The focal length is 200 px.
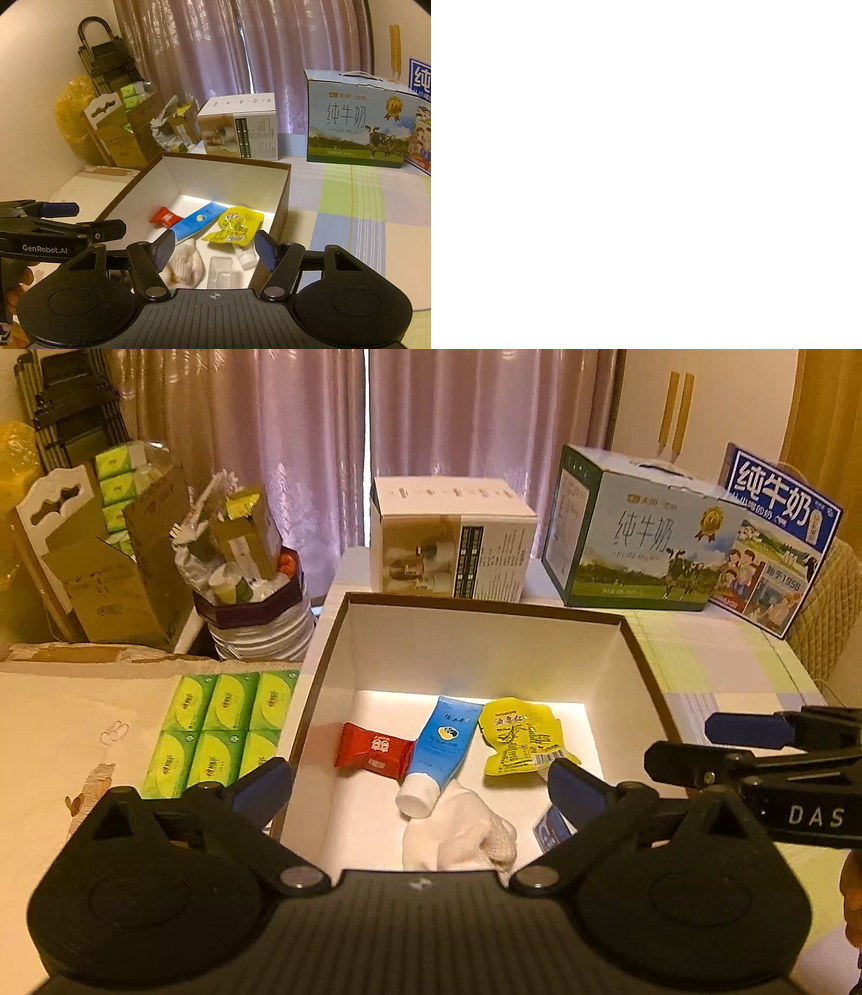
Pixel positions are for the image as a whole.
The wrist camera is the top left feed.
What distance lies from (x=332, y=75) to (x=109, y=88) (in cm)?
159.3

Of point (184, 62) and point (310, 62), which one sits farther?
point (184, 62)

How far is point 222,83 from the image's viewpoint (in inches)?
53.71

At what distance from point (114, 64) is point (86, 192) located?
1.107 metres

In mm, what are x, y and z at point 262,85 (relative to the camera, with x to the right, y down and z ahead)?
(320, -688, 1243)

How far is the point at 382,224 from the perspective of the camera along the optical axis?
0.275 metres

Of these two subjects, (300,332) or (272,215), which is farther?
(272,215)

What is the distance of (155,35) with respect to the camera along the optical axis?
4.004ft

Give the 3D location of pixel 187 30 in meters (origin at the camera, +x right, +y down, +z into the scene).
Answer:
(-0.207, -1.126, 1.131)

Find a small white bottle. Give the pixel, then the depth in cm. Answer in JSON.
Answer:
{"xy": [245, 257], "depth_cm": 29.1}

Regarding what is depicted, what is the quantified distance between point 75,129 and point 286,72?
1.473m

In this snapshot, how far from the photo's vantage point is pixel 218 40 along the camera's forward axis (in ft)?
3.724

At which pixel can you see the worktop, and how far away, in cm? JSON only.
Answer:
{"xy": [350, 203], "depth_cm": 33.1}

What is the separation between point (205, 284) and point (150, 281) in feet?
0.830

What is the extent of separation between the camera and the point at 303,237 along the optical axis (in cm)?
30.9

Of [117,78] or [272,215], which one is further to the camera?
[117,78]

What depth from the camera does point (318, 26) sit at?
806mm

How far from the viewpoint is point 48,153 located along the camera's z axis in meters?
1.076

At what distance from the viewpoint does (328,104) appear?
13.27 inches
